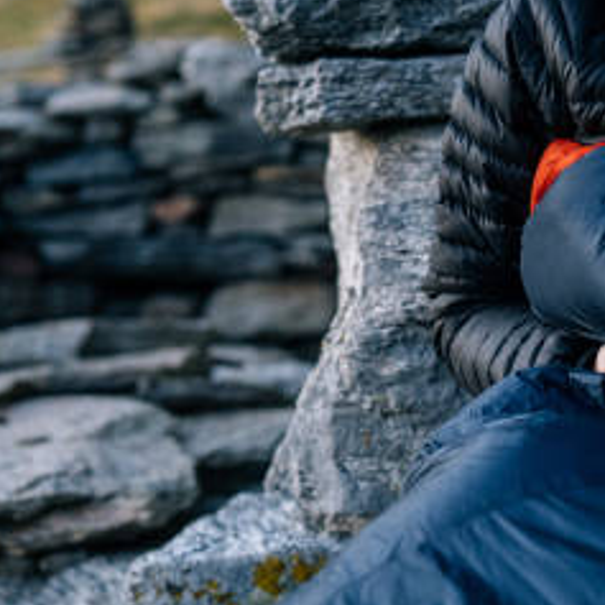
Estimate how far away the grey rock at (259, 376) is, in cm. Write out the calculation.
Edges: (208, 372), (306, 379)
Physical size ≈ 33.9 cm
Size in the image = √((306 − 208)² + (379 − 372)²) = 98 px
Focal length ≈ 1230 px
Distance from the camera = focal length × physical size ÷ size in the image = 1230 × 33.9 ÷ 98 = 425.5 cm
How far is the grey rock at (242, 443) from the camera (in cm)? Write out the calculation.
Edges: (177, 425), (292, 415)
Physical size ≈ 34.8 cm
Size in the image = √((292 − 177)² + (425 − 415)²) = 115 px
Distance from the camera = focal length × physical size ÷ size in the image = 1230 × 34.8 ÷ 115 = 372.2 cm
